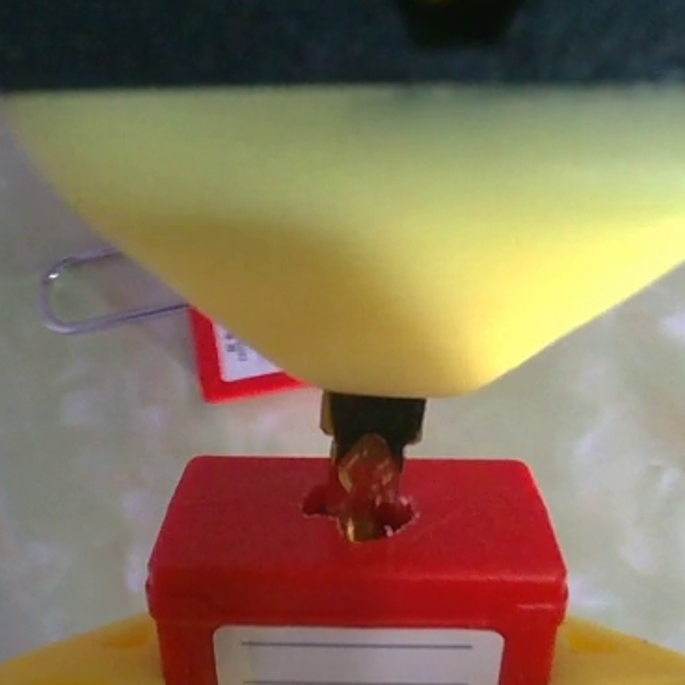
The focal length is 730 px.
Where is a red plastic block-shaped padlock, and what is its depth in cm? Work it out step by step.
Location: (349, 676)
Edges: (161, 636), (553, 636)
Apparent size = 553 - 161 = 392 px
Actual size ≈ 3.5 cm
Distance = focal length × actual size / apparent size = 730 × 3.5 / 392 = 6.5 cm
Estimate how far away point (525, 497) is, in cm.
7.4
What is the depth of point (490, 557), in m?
0.07
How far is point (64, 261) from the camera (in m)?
0.26
